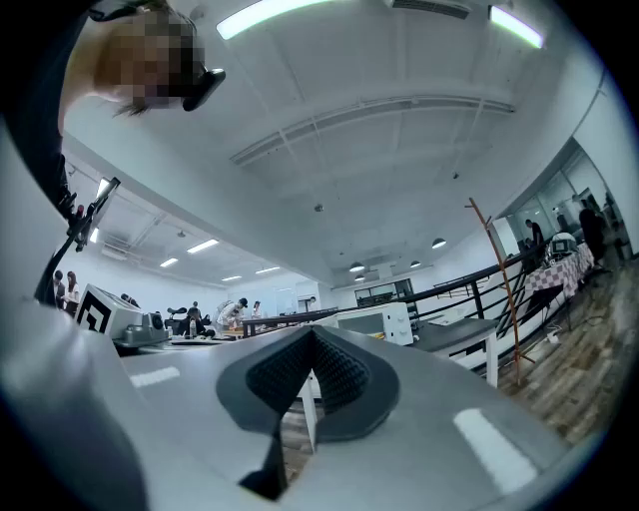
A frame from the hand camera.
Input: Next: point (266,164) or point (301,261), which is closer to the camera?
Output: I'd say point (266,164).
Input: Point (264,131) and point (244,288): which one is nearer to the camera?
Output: I'd say point (264,131).
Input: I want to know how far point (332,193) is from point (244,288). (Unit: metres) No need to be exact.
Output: Just about 5.3 m.
